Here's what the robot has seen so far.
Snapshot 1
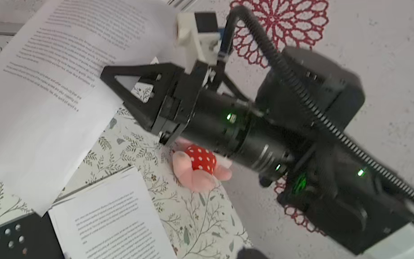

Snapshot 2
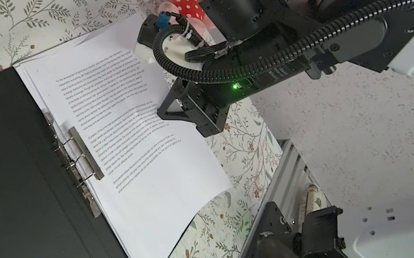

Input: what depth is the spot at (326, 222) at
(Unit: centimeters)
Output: 50.8cm, roughly.
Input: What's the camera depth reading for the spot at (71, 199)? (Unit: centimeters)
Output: I'd estimate 33.1cm.
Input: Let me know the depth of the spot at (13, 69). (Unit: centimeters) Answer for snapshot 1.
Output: 27.7cm, roughly.
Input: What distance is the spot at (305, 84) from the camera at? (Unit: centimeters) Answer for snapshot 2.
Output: Depth: 75.7cm.
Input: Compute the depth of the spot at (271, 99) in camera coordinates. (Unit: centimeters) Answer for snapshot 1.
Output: About 30.2cm.
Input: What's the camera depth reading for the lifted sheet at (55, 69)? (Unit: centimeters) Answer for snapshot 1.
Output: Roughly 29.1cm from the viewpoint.
